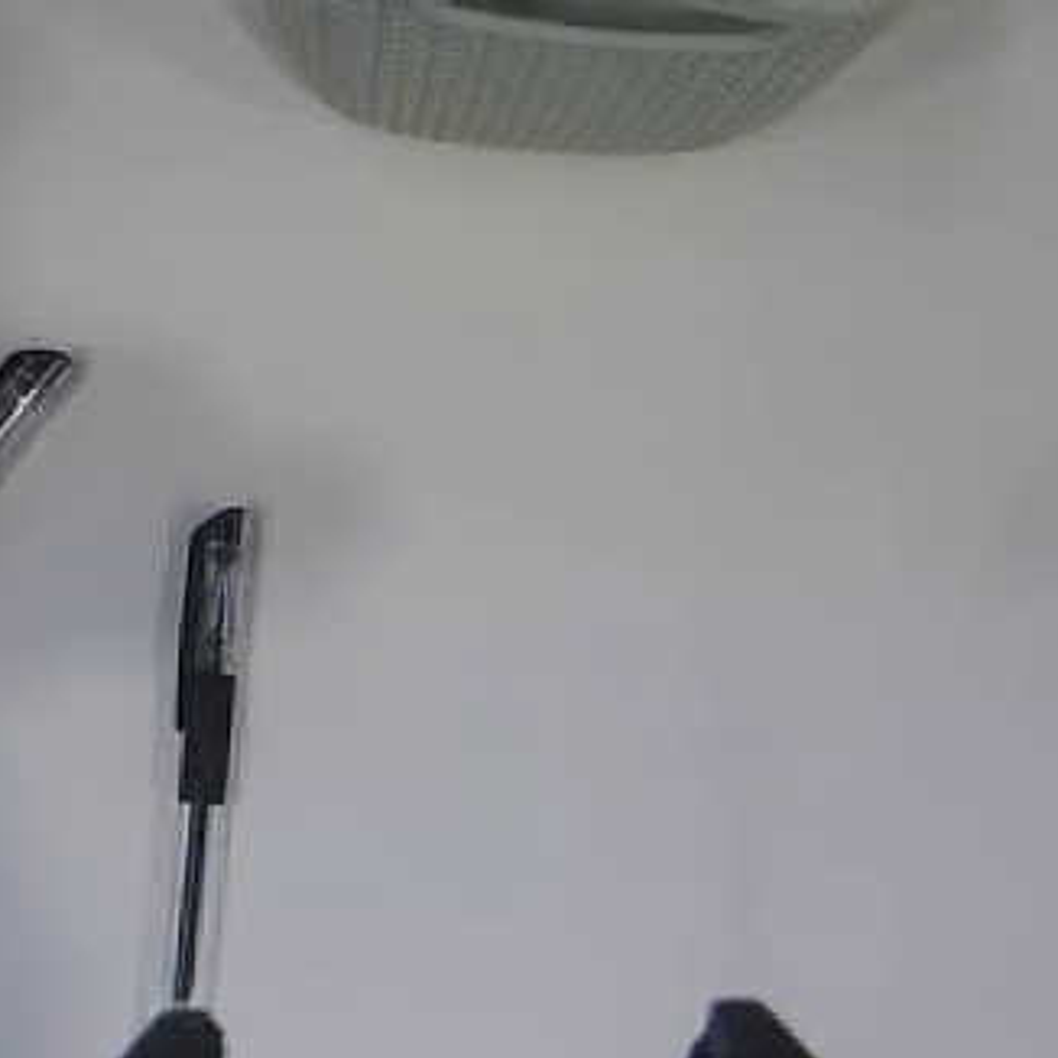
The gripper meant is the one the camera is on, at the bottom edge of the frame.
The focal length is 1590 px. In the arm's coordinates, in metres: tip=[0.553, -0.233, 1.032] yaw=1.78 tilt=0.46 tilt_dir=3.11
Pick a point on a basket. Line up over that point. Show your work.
Basket: at (563, 82)
Spot straight below the gripper: (306, 848)
Gap right in the picture: about 0.052 m
Gap up in the picture: about 0.161 m
Picture right, in the arm's axes = (cos(yaw), sin(yaw)) = (cos(1.78), sin(1.78)) = (-0.208, 0.978)
Picture up, in the arm's axes = (-sin(yaw), cos(yaw)) = (-0.978, -0.208)
Move = gap right * picture right + gap up * picture up = 0.052 * (-0.208, 0.978) + 0.161 * (-0.978, -0.208) = (-0.168, 0.017) m
Goal = tip + move = (0.553, -0.233) + (-0.168, 0.017) = (0.385, -0.216) m
Distance to move = sqrt((-0.168)^2 + 0.017^2) = 0.169 m
Lined up before moving (within 0.02 m)? 0.169 >= 0.02, so no
